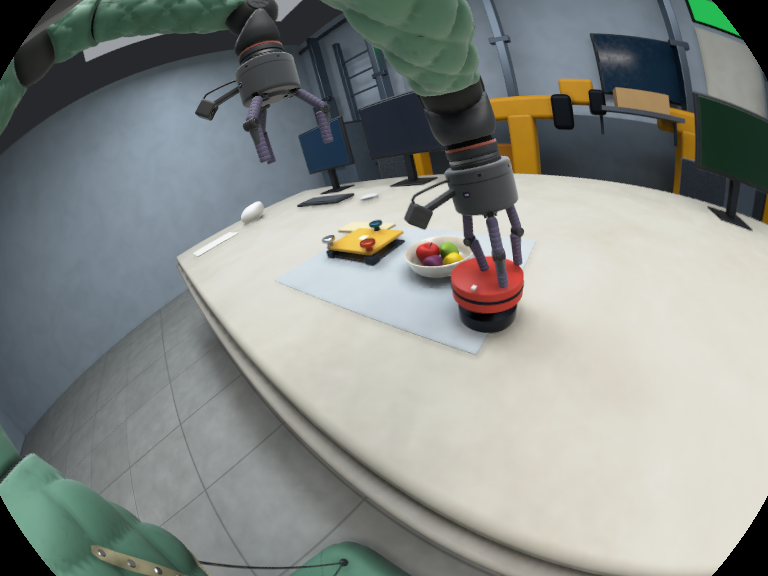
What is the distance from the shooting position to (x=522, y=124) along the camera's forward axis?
1887mm

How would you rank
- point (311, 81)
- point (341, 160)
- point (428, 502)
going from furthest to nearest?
point (311, 81) > point (341, 160) > point (428, 502)

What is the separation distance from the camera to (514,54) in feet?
6.58

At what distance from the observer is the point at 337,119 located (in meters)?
1.54

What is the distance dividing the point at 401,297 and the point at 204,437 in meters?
1.52

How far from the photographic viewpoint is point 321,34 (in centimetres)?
314.1

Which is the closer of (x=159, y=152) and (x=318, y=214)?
(x=318, y=214)

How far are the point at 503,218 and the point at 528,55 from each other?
3.11 metres

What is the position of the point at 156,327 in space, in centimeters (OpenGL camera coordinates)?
(-305.0, -53.0, -257.4)

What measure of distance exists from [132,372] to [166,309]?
1454 millimetres

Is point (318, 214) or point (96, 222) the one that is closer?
point (318, 214)

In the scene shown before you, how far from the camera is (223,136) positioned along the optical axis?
3.29 meters

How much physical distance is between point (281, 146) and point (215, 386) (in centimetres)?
430.0

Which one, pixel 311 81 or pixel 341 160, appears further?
pixel 311 81

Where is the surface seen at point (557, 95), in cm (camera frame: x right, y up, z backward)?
(150.0, 166.4, -148.8)

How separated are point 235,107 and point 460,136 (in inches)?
194.92

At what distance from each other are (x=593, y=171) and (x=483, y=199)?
335.2cm

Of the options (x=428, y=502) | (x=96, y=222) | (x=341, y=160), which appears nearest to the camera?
(x=428, y=502)

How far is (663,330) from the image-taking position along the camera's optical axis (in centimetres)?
24.4

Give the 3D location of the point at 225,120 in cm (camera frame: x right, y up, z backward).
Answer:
(-264.7, 279.8, -321.0)

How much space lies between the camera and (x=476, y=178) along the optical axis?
0.25 metres

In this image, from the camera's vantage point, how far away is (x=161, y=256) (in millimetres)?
3005

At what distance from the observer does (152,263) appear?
2.90m
